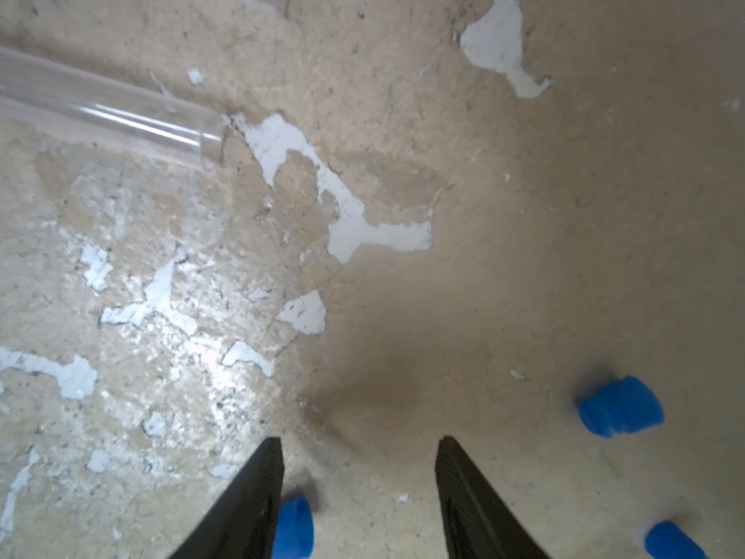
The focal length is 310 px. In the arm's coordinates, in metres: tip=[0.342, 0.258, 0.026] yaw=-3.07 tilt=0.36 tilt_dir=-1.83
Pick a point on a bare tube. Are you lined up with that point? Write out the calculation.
Bare tube: at (85, 107)
Going straight down, the gripper lands at: (354, 427)
Error right in the picture ~ -0.075 m
Error up in the picture ~ 0.095 m
Picture right, in the arm's axes = (cos(yaw), sin(yaw)) = (cos(-3.07), sin(-3.07)) = (-0.997, -0.072)
Picture up, in the arm's axes = (-sin(yaw), cos(yaw)) = (0.072, -0.997)
Move = error right * picture right + error up * picture up = -0.075 * (-0.997, -0.072) + 0.095 * (0.072, -0.997) = (0.082, -0.089) m
Goal = tip + move = (0.342, 0.258) + (0.082, -0.089) = (0.424, 0.169) m
Distance to move = sqrt(0.082**2 + (-0.089)**2) = 0.121 m
Lined up (within 0.02 m)? 0.121 >= 0.02, so no
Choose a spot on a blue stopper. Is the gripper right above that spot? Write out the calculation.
Blue stopper: at (622, 408)
Going straight down, the gripper lands at: (354, 427)
Error right in the picture ~ 0.089 m
Error up in the picture ~ 0.009 m
Picture right, in the arm's axes = (cos(yaw), sin(yaw)) = (cos(-3.07), sin(-3.07)) = (-0.997, -0.072)
Picture up, in the arm's axes = (-sin(yaw), cos(yaw)) = (0.072, -0.997)
Move = error right * picture right + error up * picture up = 0.089 * (-0.997, -0.072) + 0.009 * (0.072, -0.997) = (-0.088, -0.015) m
Goal = tip + move = (0.342, 0.258) + (-0.088, -0.015) = (0.254, 0.243) m
Distance to move = sqrt((-0.088)**2 + (-0.015)**2) = 0.089 m
Lined up (within 0.02 m)? 0.089 >= 0.02, so no
